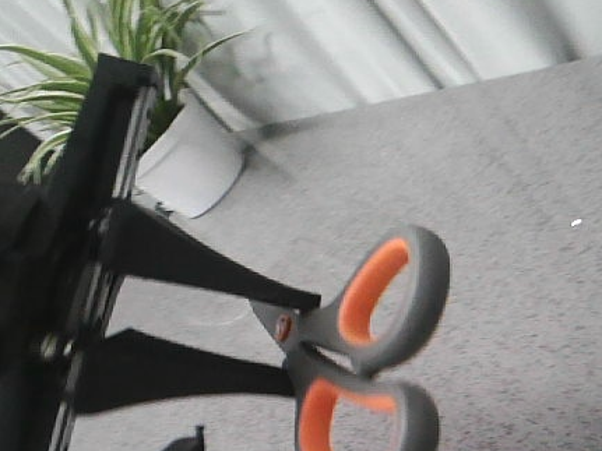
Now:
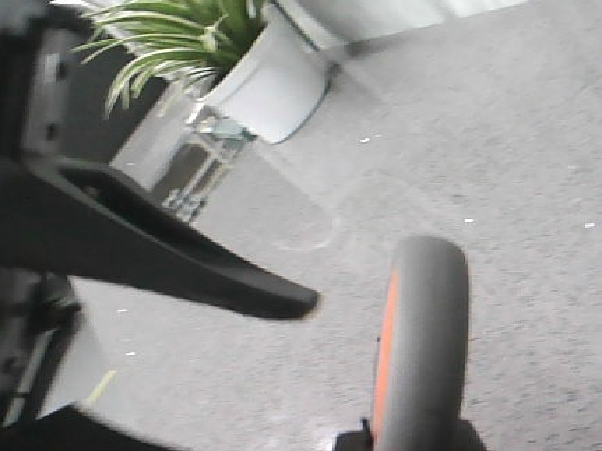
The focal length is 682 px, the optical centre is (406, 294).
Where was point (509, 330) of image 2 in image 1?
[445, 377]
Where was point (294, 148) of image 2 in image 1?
[214, 221]
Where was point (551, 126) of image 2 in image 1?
[465, 196]
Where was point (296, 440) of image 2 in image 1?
out of view
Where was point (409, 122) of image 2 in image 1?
[330, 196]
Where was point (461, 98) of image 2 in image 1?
[379, 174]
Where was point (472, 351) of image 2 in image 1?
hidden
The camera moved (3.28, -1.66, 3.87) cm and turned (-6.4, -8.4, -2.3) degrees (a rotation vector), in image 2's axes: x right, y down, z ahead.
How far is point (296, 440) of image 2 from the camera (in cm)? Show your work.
Same point in image 1: out of view, so can't triangulate
Estimated depth ≈ 57.7 cm
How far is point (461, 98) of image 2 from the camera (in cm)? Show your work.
Same point in image 1: (379, 174)
Lens distortion: small
With the camera's turn undone = (379, 174) rotated by (6.4, 8.4, 2.3) degrees = (487, 94)
Shift in x = 487 - 461 = 26 px
Pixels from centre = 487 - 406 = 81 px
Depth = (focal length * move right - pixels from centre * move ahead) / shift = (682 * 3.28 - 81 * 3.87) / 26 = (2236.96 - 313.47) / 26 = 1923.49 / 26 = 74.0 cm
